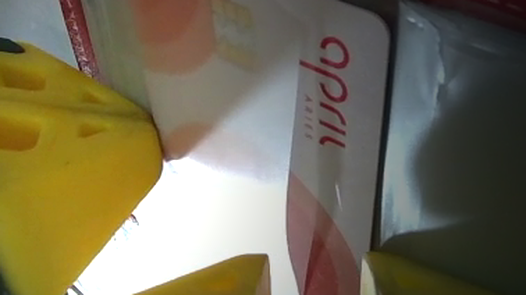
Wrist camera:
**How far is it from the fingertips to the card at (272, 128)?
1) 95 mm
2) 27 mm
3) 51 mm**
2) 27 mm

